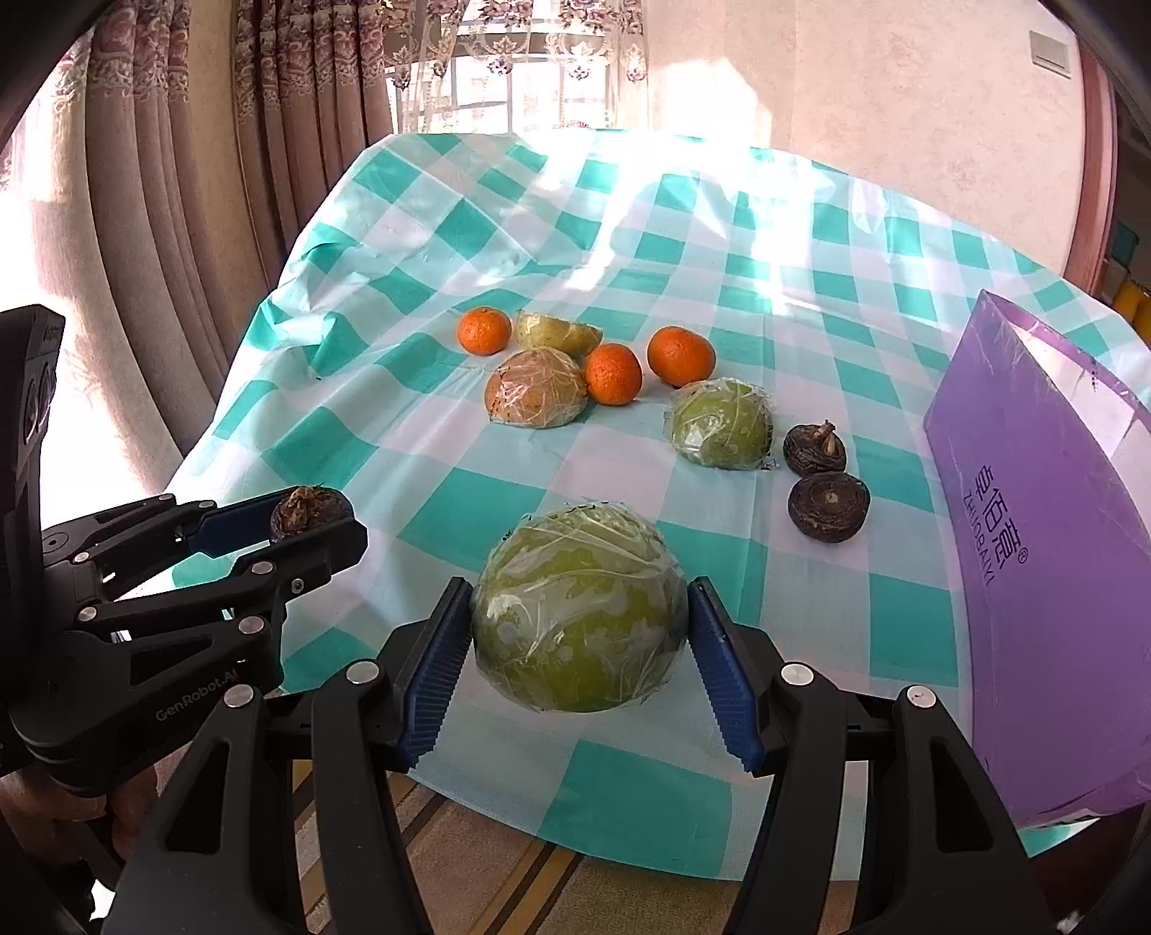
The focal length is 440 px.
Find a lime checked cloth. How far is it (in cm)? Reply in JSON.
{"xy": [833, 290], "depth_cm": 44.2}
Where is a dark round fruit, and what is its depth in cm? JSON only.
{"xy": [829, 504], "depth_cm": 18.8}
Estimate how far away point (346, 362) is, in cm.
33.1
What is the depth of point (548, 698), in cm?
9.2
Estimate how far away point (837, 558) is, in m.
0.191
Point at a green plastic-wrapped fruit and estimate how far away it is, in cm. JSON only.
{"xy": [581, 598], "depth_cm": 9.2}
